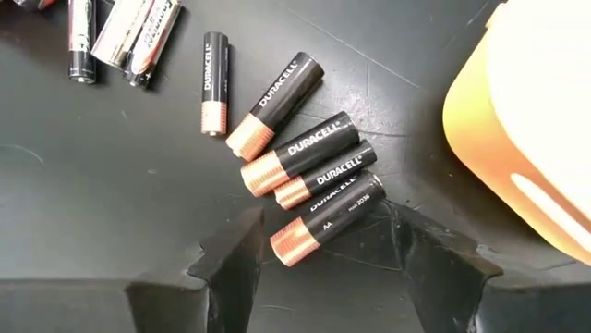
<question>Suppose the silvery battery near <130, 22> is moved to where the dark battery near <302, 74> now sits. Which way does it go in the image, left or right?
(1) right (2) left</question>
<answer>1</answer>
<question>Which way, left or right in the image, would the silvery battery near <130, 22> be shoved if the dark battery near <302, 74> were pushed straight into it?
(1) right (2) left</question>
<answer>2</answer>
